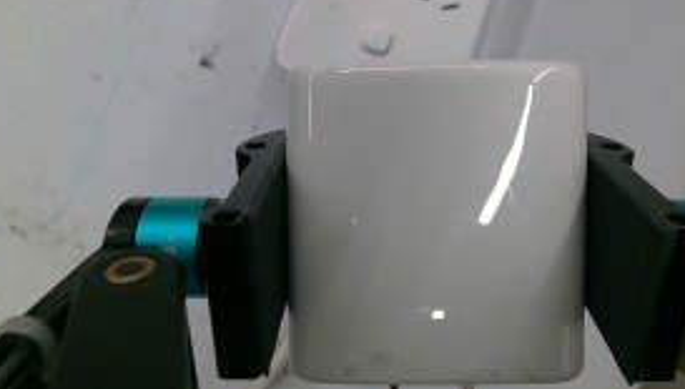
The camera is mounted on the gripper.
What's the camera depth reading for pixel column 164, row 81?
Options: 28.5 cm | 17.8 cm | 45.6 cm
Answer: 28.5 cm
Between pixel column 590, row 111 and the white charger at column 437, row 224, which is at greater depth?
Options: pixel column 590, row 111 | the white charger at column 437, row 224
Answer: pixel column 590, row 111
what depth is pixel column 442, row 217 at
Options: 7.4 cm | 3.4 cm
Answer: 7.4 cm
